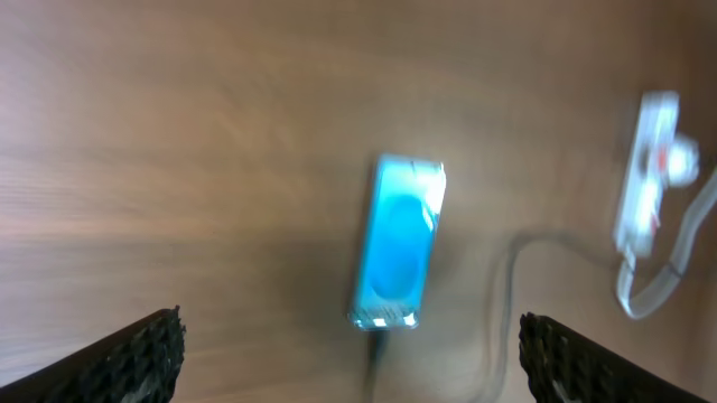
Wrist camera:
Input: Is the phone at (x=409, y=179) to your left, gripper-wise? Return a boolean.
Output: false
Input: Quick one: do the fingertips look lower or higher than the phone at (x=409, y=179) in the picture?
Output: lower
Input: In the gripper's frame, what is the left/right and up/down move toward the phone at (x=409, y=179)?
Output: right 42 mm and down 44 mm
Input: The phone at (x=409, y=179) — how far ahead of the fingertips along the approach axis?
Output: approximately 211 mm
